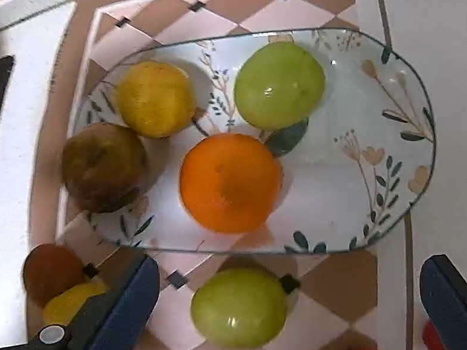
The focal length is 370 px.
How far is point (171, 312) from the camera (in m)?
0.246
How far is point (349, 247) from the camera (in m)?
0.213
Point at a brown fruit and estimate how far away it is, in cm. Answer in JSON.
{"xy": [52, 273], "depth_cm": 22.2}
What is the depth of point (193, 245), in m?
0.231
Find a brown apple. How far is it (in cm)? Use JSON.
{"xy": [106, 167], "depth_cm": 21.6}
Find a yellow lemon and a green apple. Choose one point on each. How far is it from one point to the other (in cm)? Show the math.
Yellow lemon: pixel (156, 99), depth ≈ 22.9 cm
Green apple: pixel (280, 86), depth ≈ 21.9 cm
Offset in the image plane ≈ 8.3 cm
Depth offset = 22.9 − 21.9 = 1.0 cm
Total distance = √(offset in the image plane² + depth offset²) = √(8.3² + 1.0²) = 8.4 cm
